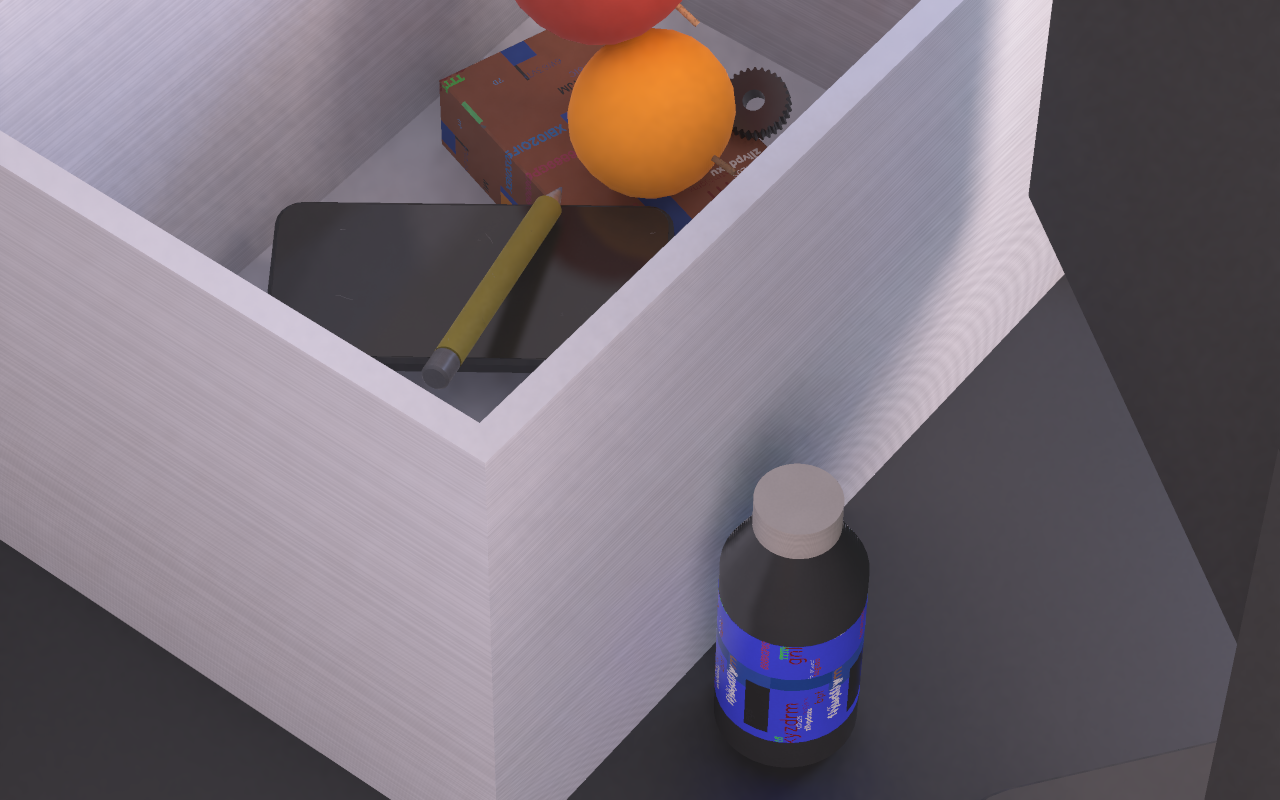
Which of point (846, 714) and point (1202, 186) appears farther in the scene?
point (846, 714)

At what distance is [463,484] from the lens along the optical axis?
1182 mm

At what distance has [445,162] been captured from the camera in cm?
154.4

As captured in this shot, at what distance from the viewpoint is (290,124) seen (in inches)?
58.33

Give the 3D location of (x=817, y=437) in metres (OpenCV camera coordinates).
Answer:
(0.063, 0.013, 1.381)

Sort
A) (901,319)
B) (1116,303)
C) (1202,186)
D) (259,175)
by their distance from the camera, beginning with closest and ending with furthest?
(1202,186) < (1116,303) < (901,319) < (259,175)

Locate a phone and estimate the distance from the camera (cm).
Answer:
(438, 264), 145.5 cm

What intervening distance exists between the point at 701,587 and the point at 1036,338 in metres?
0.20

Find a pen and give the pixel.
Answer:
(492, 291)

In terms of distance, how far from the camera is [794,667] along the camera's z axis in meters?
1.32

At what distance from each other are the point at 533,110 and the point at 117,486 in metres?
0.26

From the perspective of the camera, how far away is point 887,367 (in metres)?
1.40

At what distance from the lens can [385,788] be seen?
1349 mm

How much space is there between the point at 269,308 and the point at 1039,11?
1.027ft

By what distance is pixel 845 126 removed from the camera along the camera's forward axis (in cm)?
126.5

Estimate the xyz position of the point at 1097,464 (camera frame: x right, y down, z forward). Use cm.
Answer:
(17.0, 2.4, 145.1)

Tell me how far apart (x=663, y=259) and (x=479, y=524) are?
103 millimetres

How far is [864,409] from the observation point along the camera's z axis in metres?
1.41

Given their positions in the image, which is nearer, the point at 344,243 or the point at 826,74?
the point at 344,243
